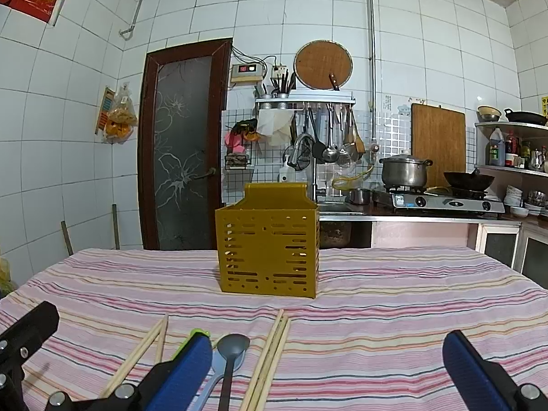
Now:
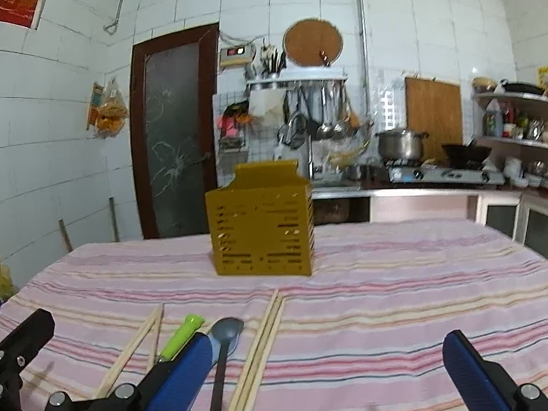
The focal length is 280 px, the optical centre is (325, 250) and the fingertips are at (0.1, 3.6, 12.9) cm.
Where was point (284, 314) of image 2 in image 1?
[290, 334]
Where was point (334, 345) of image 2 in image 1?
[338, 366]
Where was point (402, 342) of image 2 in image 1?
[405, 366]
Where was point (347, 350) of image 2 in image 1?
[352, 372]
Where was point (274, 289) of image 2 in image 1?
[279, 309]
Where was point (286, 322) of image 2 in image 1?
[291, 342]
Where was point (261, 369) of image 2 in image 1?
[268, 386]
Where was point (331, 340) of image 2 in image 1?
[336, 362]
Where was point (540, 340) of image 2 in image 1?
[537, 365]
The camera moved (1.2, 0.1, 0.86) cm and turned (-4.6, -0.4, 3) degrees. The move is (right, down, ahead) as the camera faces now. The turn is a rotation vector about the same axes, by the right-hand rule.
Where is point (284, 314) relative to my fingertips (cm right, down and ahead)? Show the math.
Same point in image 1: (290, 334)
Lens distortion: small
Corrected for the turn = (290, 334) rotated by (4.6, 0.4, -3) degrees = (296, 312)
Parallax in x = 296 - 284 = 12 px
Pixels from centre = 296 - 325 = -29 px
Depth = (focal length * move right - pixels from centre * move ahead) / parallax = (280 * 1.2 - (-29) * 0.86) / 12 = (336 - (-24.94)) / 12 = 360.94 / 12 = 30.1 cm
Right of the camera ≈ -4.5 cm
Down from the camera ≈ 7.0 cm
Offset = (right, down, depth) - fingertips = (-4.5, 7.0, 30.1) - (0.1, 3.6, 12.9) = (-4.6, 3.4, 17.2) cm
Would closing now pinch that exact spot? no
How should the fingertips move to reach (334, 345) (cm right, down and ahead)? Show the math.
Same point in image 1: (338, 366)
Lens distortion: too large to triangulate
Estimated depth ≈ 25.1 cm
Right of the camera ≈ 0.8 cm
Down from the camera ≈ 8.9 cm
Offset = (right, down, depth) - fingertips = (0.8, 8.9, 25.1) - (0.1, 3.6, 12.9) = (0.7, 5.3, 12.2) cm
Would closing now pinch that exact spot? no
